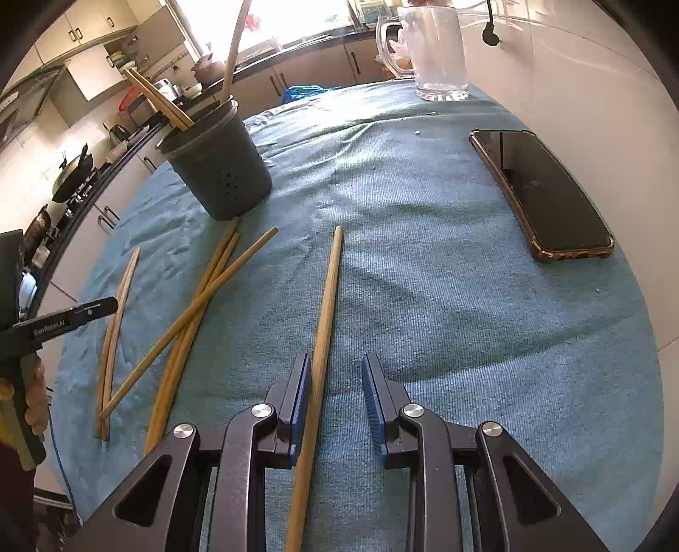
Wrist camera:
Input: So how far away from us is the single wooden chopstick at pixel (x=325, y=314) in this picture?
Output: Roughly 0.148 m.
Input: Depth reading at the spot at pixel (x=414, y=193)?
Output: It's about 0.183 m away.
Input: Give me the range from the camera to the spot at pixel (x=314, y=364).
Output: 0.134 m, roughly.
Input: What's the difference between how far the spot at pixel (x=146, y=121) is and how far the spot at pixel (x=228, y=158) is from the camera?
Output: Something like 0.832 m.
